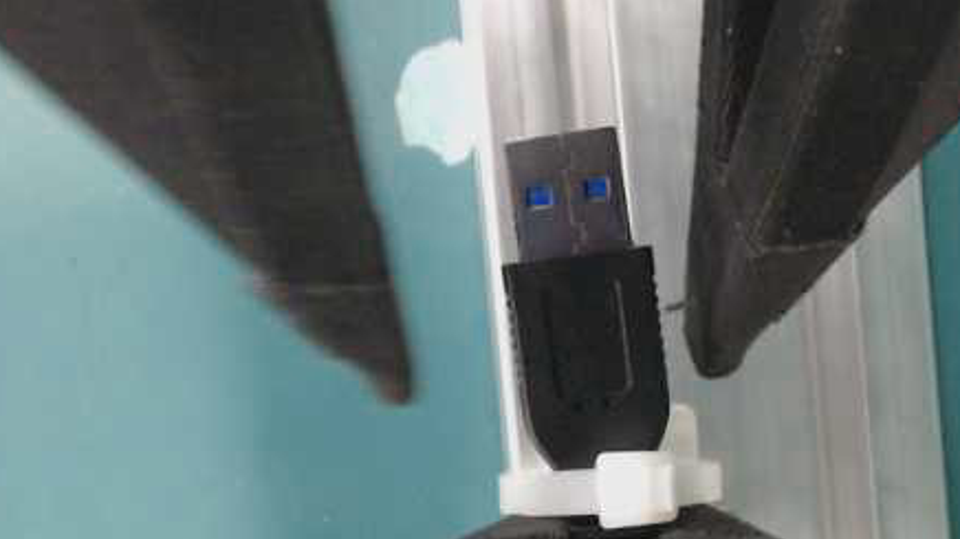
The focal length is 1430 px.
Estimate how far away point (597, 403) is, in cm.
15.0
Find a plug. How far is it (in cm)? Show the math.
Position in the image: (588, 350)
Edges: (562, 135), (601, 452)
Apparent size = sqrt((601 - 562)^2 + (452 - 135)^2) = 319 px
Real size ≈ 3.4 cm
Depth = focal length * real size / apparent size = 1430 * 3.4 / 319 = 15.2 cm
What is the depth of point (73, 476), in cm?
21.1
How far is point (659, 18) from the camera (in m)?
0.198
